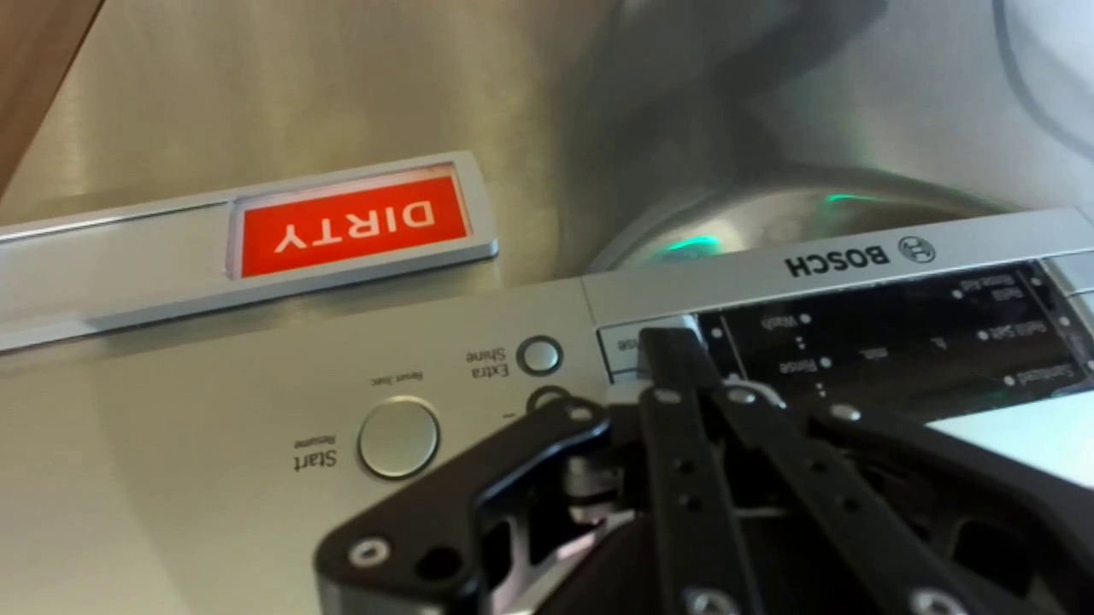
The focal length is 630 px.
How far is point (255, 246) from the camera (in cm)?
21.3
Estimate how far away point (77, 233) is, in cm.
21.6
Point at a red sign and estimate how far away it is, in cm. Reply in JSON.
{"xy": [354, 220], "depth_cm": 22.1}
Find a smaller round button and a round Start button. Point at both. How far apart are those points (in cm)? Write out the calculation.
Smaller round button: at (540, 355), depth ≈ 18.1 cm
Round Start button: at (400, 437), depth ≈ 16.7 cm
Difference in the image plane ≈ 4.2 cm
Depth difference = 18.1 - 16.7 = 1.4 cm
Distance = sqrt(difference in the image plane^2 + depth difference^2) = sqrt(4.2^2 + 1.4^2) = 4.4 cm
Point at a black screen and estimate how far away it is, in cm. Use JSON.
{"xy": [888, 342], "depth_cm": 18.8}
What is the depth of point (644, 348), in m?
0.156
